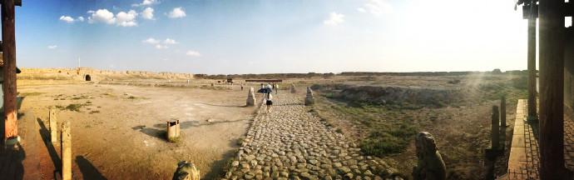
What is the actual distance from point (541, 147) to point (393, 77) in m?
53.5

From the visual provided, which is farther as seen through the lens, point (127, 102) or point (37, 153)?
point (127, 102)

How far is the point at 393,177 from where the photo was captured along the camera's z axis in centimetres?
625

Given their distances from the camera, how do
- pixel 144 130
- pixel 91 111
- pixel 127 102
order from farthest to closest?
pixel 127 102, pixel 91 111, pixel 144 130

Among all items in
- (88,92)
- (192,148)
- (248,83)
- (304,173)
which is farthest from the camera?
(248,83)

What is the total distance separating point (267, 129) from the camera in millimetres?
11227

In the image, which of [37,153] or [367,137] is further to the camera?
[367,137]

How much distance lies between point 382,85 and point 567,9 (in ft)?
82.0

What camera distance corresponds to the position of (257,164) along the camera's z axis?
7203mm

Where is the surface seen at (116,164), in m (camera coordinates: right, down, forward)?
(-4.94, 2.16, 7.18)

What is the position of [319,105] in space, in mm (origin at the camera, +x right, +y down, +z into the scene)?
(2587, 1212, 19469)

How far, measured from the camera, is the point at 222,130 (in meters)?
11.4

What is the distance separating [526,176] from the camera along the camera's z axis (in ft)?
16.5

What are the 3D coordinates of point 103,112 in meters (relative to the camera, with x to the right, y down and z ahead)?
(-10.29, 1.24, 13.88)

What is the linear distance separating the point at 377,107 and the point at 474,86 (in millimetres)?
12670

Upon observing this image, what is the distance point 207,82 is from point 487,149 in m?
58.0

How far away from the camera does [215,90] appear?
35.7 meters

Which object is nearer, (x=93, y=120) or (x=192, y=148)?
(x=192, y=148)

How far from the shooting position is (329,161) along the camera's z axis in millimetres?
7332

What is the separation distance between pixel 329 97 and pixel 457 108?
1287cm

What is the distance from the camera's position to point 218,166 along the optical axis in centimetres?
738

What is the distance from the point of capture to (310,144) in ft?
29.2

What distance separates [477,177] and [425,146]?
3.05 meters
